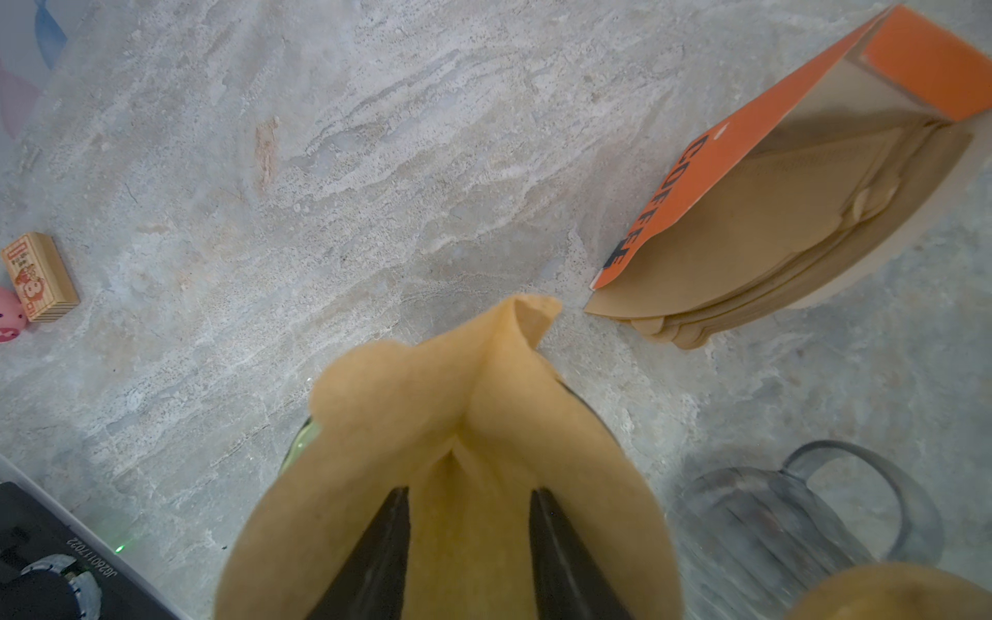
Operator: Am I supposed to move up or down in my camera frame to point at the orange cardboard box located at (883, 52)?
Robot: up
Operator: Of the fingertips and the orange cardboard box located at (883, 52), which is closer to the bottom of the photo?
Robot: the fingertips
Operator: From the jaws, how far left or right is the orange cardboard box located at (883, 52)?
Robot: 6.0 inches to the right
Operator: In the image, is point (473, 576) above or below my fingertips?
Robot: below
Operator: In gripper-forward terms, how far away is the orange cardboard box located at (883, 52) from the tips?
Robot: 3.5 inches
